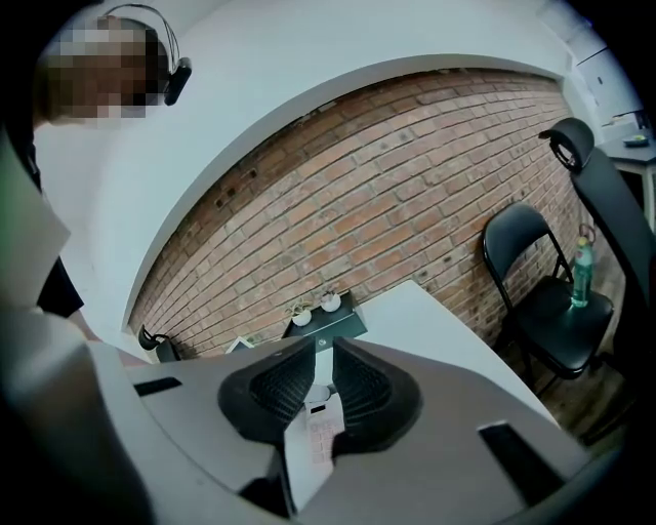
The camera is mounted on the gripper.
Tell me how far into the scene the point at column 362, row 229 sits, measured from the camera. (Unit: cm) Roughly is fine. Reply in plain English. I'd say 52 cm.
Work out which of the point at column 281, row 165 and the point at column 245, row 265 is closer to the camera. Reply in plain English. It's the point at column 281, row 165.
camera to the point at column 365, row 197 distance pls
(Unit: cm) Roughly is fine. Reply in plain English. That's 50 cm.
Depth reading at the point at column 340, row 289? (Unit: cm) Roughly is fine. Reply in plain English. Somewhere near 58 cm.
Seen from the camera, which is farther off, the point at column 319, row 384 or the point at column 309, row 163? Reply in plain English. The point at column 309, row 163, it's more distant.
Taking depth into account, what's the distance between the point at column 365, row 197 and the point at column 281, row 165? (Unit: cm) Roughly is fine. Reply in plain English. Estimated: 33 cm.
